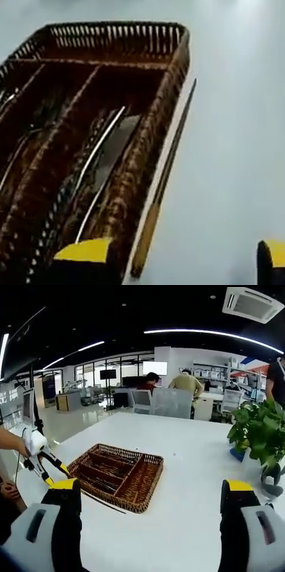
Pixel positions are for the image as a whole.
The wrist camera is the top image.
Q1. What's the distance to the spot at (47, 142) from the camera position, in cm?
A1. 21.1cm.

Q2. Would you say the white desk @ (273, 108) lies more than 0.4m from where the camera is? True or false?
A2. False.

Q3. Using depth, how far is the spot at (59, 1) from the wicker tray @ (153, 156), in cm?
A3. 60.1cm.

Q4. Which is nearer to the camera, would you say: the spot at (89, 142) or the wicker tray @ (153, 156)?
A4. The wicker tray @ (153, 156).

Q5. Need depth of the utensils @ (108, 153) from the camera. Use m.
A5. 0.247m.

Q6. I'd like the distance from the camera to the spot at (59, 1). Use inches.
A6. 23.5in.

